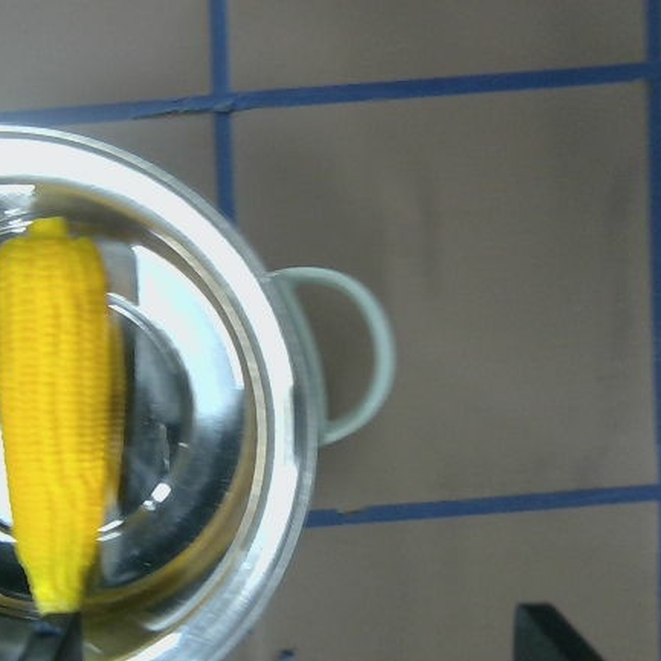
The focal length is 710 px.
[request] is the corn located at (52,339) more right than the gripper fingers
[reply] No.
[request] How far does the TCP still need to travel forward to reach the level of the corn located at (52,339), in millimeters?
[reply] About 143mm.
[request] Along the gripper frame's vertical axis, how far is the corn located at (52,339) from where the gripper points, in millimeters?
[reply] 55mm up.
